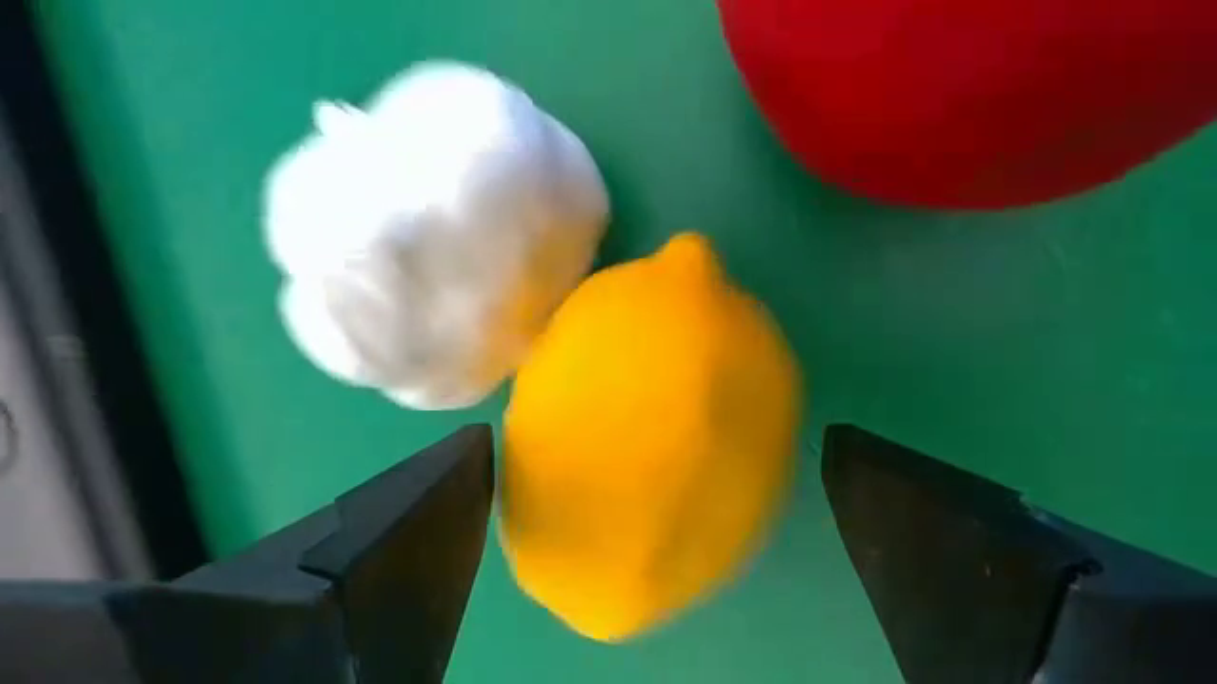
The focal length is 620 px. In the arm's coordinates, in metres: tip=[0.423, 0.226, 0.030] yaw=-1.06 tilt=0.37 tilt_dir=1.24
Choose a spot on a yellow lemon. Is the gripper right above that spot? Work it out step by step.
Yellow lemon: at (653, 418)
Where the gripper would land: (670, 456)
Error right in the image ≈ 0.001 m
Error up in the image ≈ 0.011 m
Image right, in the arm's axes = (cos(yaw), sin(yaw)) = (cos(-1.06), sin(-1.06)) = (0.489, -0.872)
Image up, in the arm's axes = (-sin(yaw), cos(yaw)) = (0.872, 0.489)
Move = error right × image right + error up × image up = 0.001 × (0.489, -0.872) + 0.011 × (0.872, 0.489) = (0.010, 0.005) m
Goal = tip + move = (0.423, 0.226) + (0.010, 0.005) = (0.433, 0.231) m
Length of the move = √(0.010² + 0.005²) = 0.011 m
Lined up (within 0.02 m)? 0.011 < 0.02, so yes
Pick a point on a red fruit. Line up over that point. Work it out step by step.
Red fruit: at (947, 103)
Where the gripper would land: (670, 456)
Error right in the image ≈ 0.036 m
Error up in the image ≈ 0.048 m
Image right, in the arm's axes = (cos(yaw), sin(yaw)) = (cos(-1.06), sin(-1.06)) = (0.489, -0.872)
Image up, in the arm's axes = (-sin(yaw), cos(yaw)) = (0.872, 0.489)
Move = error right × image right + error up × image up = 0.036 × (0.489, -0.872) + 0.048 × (0.872, 0.489) = (0.059, -0.008) m
Goal = tip + move = (0.423, 0.226) + (0.059, -0.008) = (0.482, 0.218) m
Length of the move = √(0.059² + (-0.008)²) = 0.060 m
Lined up to begin with (within 0.02 m)? 0.060 ≥ 0.02, so no
